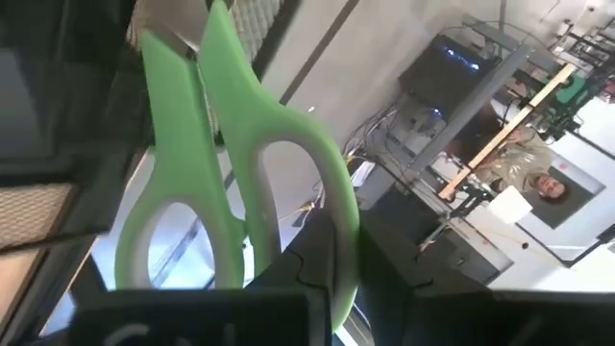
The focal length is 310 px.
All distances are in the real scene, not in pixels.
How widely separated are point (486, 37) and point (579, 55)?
7.097 feet

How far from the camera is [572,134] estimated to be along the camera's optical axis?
2.48 metres

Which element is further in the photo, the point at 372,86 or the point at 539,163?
the point at 539,163

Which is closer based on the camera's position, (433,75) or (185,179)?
(185,179)

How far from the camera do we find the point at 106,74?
0.543 feet

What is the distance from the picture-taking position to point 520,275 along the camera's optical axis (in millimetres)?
2766

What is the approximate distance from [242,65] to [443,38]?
8.453 ft

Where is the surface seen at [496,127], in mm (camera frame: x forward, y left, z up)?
(2318, -1412, 330)

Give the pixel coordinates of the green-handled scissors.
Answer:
[208,144]

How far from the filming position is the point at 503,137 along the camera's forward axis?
223.0 cm

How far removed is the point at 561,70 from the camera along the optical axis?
2035 millimetres

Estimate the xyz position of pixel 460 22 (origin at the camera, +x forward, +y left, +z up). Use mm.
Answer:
(2312, -1146, 1108)

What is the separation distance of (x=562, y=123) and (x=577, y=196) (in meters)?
0.94

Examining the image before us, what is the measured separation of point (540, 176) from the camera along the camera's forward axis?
2609 mm

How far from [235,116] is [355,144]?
2.61 m

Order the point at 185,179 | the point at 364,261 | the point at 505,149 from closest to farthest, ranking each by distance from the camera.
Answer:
the point at 364,261, the point at 185,179, the point at 505,149

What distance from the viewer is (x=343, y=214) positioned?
91 millimetres

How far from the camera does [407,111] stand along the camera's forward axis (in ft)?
8.55
